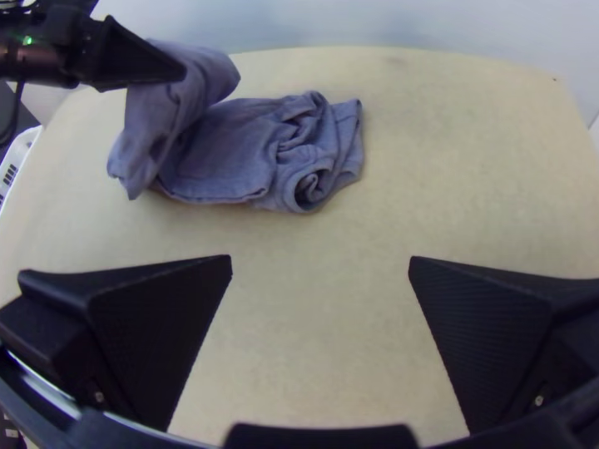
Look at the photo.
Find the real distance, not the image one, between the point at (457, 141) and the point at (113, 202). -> 45.2 cm
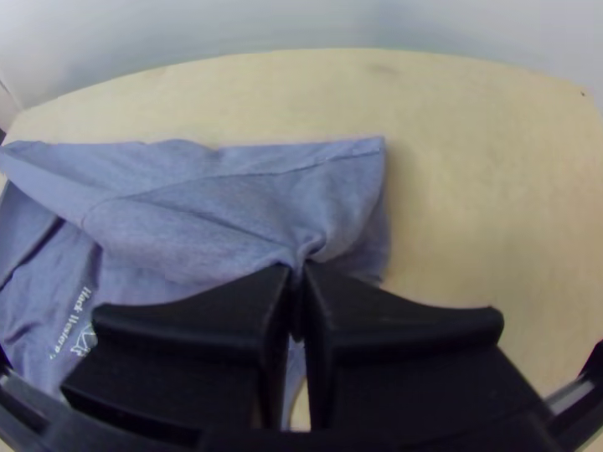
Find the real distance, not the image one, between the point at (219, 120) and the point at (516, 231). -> 28.1 cm
